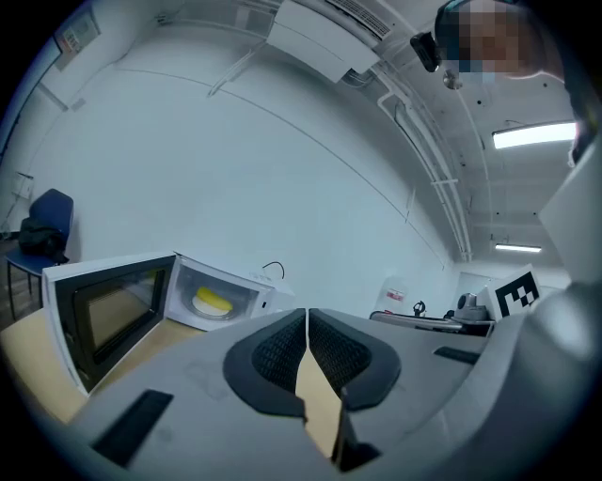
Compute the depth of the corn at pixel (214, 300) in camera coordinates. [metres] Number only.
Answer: 0.454
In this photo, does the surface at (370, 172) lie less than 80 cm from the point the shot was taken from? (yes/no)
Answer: No.
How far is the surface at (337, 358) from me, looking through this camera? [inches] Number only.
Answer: 2.8
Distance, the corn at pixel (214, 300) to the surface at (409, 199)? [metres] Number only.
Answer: 2.397
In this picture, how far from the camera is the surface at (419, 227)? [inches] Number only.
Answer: 73.3
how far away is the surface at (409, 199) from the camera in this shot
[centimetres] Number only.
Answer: 172.7
